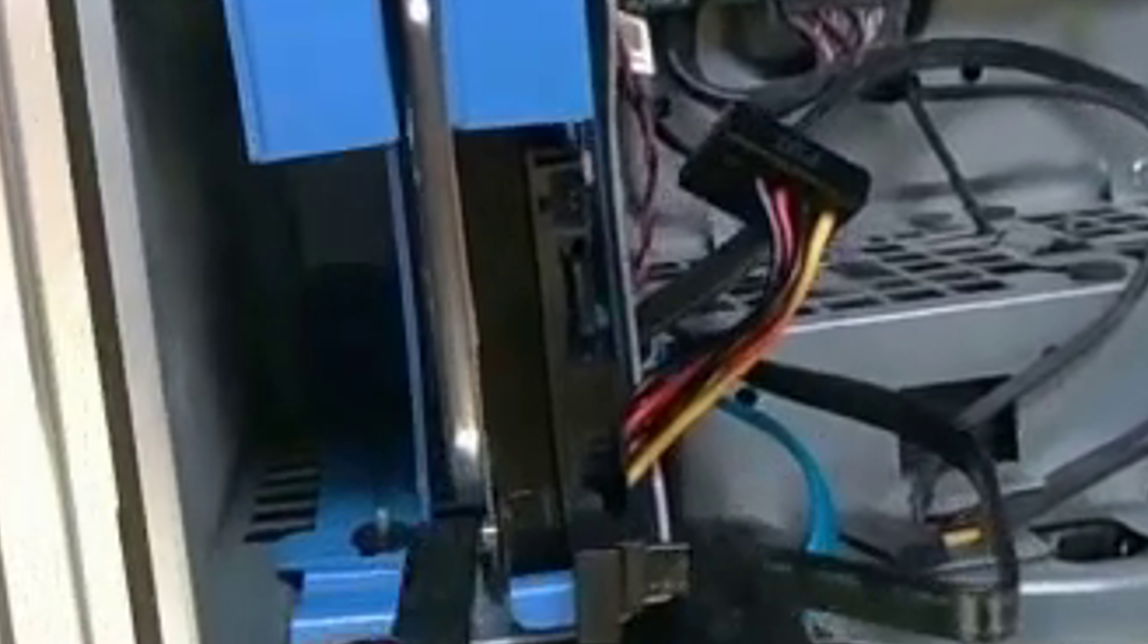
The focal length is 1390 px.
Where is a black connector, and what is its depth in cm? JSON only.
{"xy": [750, 148], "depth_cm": 19.4}
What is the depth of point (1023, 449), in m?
0.265
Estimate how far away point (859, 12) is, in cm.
33.1
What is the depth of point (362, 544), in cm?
22.5
